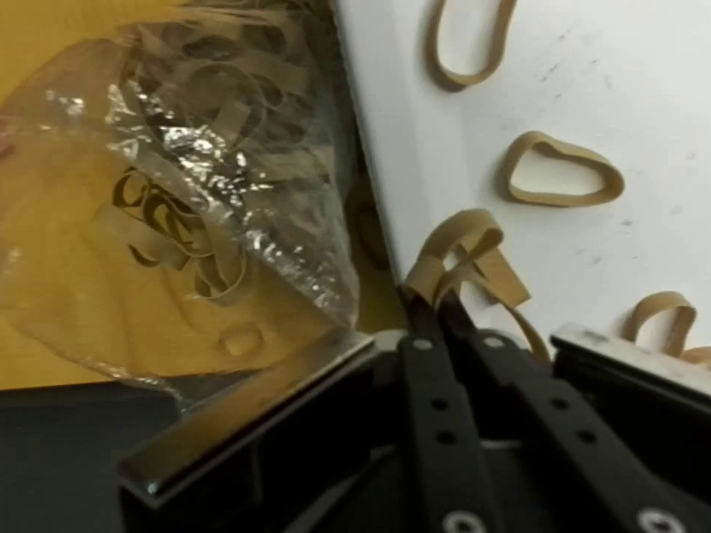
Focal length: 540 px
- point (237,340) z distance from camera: 506 millimeters
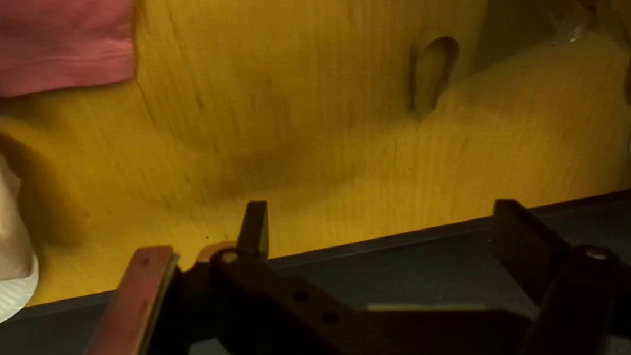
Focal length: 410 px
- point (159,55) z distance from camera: 226 millimeters
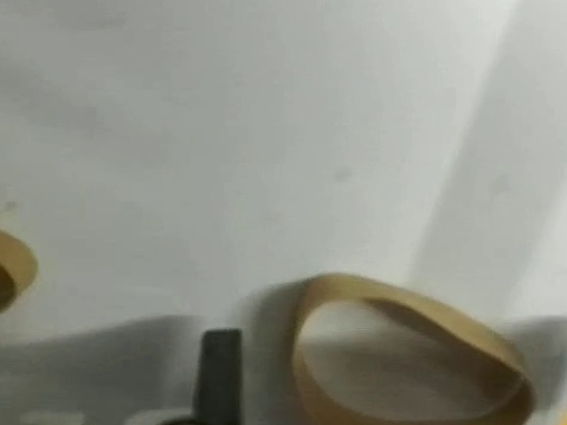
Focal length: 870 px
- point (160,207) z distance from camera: 165 millimeters
